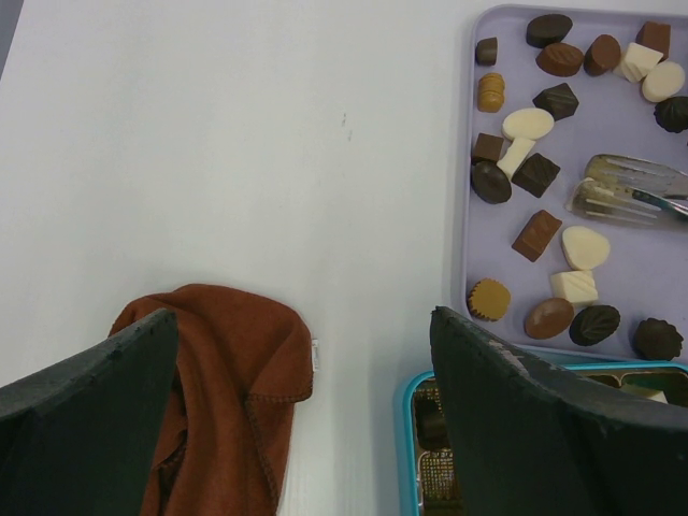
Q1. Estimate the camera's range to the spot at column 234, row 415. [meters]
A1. 0.308 meters

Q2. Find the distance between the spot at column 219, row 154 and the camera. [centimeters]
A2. 39.3 centimeters

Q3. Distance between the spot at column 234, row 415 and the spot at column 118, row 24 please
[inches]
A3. 15.1 inches

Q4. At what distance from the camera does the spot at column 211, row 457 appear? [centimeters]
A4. 29.3 centimeters

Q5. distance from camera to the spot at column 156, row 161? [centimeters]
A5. 39.1 centimeters

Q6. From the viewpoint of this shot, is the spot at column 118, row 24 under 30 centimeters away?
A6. Nope

